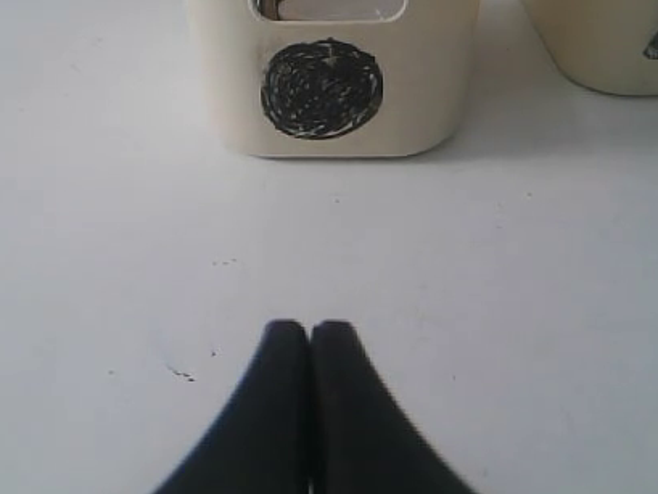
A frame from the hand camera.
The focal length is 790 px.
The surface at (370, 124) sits 44cm from the camera.
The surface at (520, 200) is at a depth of 43cm.
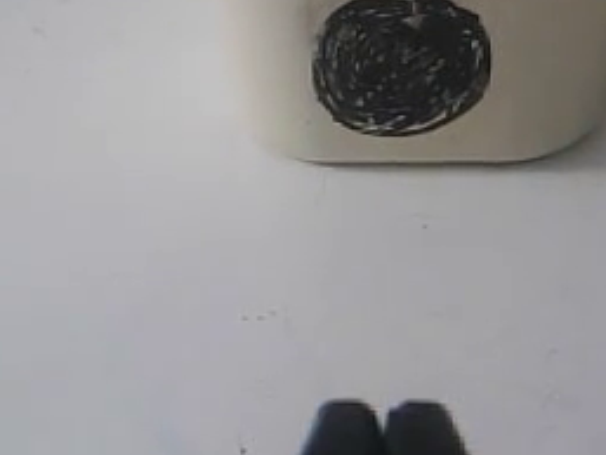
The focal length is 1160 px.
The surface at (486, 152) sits 45cm from the camera.
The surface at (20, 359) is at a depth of 39cm.
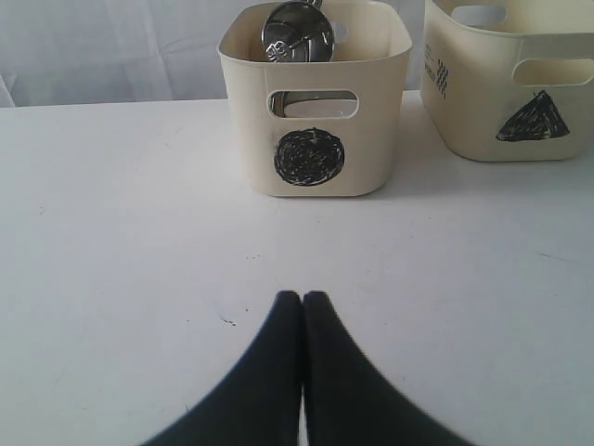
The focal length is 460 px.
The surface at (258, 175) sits 46cm from the camera.
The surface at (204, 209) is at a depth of 46cm.
